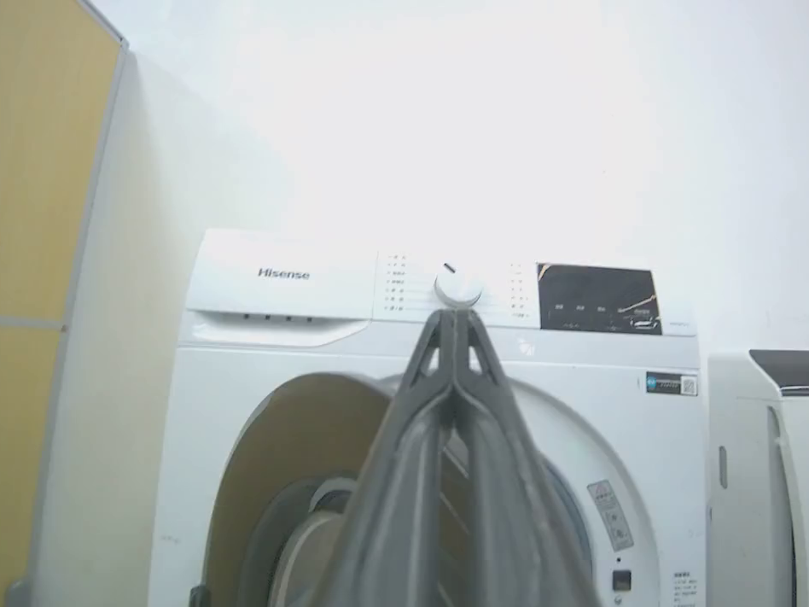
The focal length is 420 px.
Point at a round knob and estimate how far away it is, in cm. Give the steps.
Pixel: (458, 290)
Edge pixels: (436, 279), (478, 299)
Apparent span = √((478 − 436)² + (299 − 279)²) = 47 px
Real span ≈ 5.4 cm
Depth = focal length × real span ÷ apparent span = 420 × 5.4 ÷ 47 = 48.3 cm
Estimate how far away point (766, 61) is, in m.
1.04
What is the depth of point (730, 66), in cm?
103.3
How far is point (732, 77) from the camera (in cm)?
102.9
